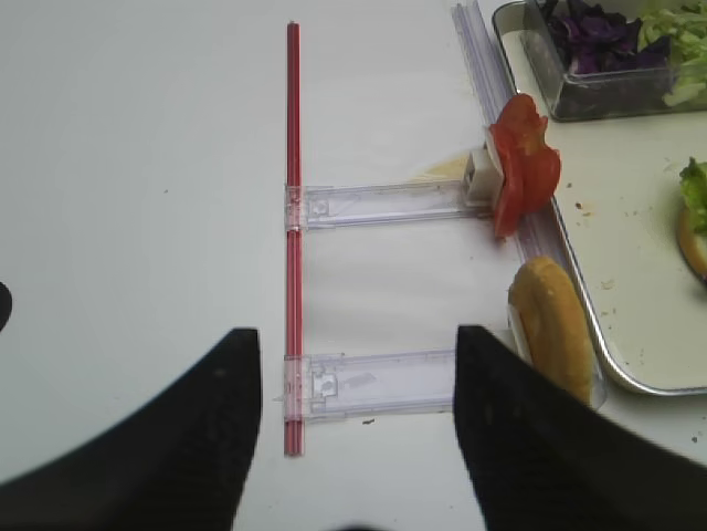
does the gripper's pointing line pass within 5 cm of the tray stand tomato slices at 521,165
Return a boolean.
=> False
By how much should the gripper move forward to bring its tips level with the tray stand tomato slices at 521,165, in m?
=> 0.254 m
